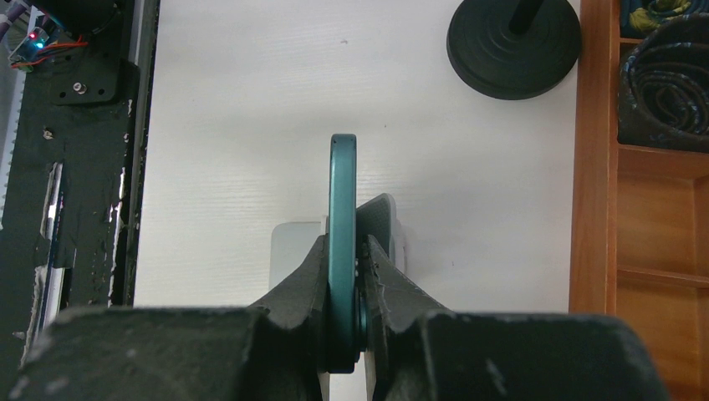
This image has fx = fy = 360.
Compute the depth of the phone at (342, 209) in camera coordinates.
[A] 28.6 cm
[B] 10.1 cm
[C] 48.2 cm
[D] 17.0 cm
B
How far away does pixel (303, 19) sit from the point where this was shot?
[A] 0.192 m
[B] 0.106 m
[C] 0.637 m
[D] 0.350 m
D
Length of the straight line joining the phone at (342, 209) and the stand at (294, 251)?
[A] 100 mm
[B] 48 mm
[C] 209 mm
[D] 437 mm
C
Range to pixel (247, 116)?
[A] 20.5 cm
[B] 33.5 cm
B
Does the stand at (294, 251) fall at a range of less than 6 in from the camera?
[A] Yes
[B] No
B
